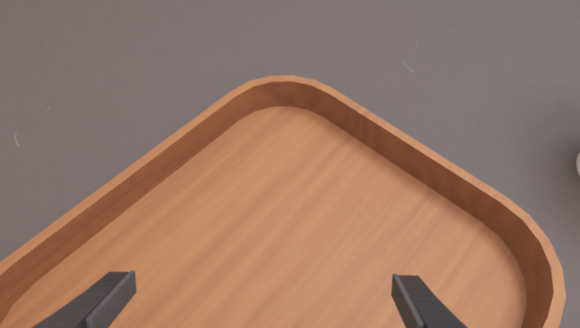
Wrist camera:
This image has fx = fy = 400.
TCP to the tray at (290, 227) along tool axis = 3 inches
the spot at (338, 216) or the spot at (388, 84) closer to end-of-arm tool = The spot at (338, 216)
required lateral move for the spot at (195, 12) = Left
